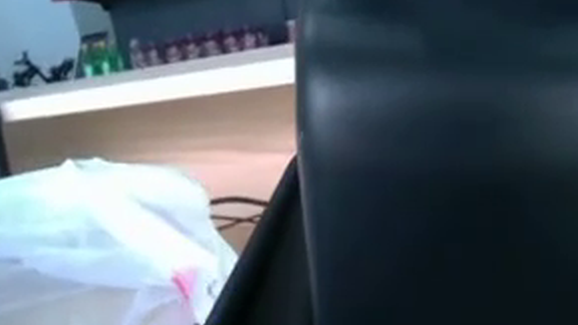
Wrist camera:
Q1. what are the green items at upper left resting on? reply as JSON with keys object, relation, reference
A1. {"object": "green items", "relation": "on", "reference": "white shelf"}

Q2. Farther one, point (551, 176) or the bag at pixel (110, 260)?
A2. The bag at pixel (110, 260) is the more distant one.

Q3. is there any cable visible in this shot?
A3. Yes, there's a dark cable visible.

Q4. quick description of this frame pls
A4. A blurry, tilted view with a large black object filling the right side, a crumpled white plastic bag at lower left, and a white ledge holding rows of small items behind.

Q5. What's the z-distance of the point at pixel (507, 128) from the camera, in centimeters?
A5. Maybe 5.0 cm.

